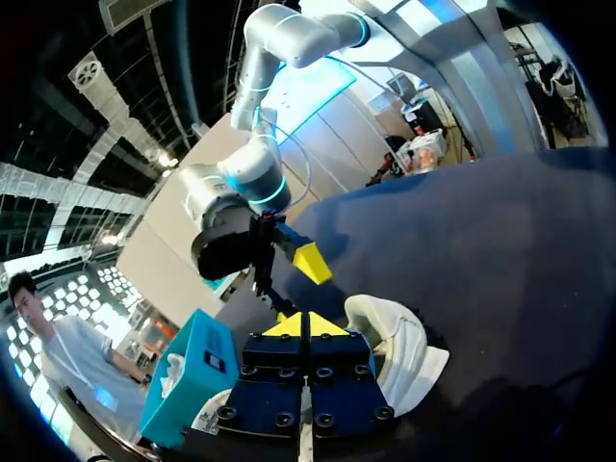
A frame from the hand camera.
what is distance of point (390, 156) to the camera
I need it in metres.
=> Around 2.44 m
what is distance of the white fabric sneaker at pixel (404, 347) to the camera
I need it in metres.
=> Around 0.13 m
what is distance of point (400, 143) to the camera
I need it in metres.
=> Around 2.26 m
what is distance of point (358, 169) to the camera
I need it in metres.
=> Around 2.51 m
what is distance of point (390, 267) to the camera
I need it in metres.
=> Around 0.32 m
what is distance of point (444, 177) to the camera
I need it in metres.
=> Around 0.35 m
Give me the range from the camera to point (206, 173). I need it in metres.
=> Around 0.33 m
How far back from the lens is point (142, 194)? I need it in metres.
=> Around 5.06 m
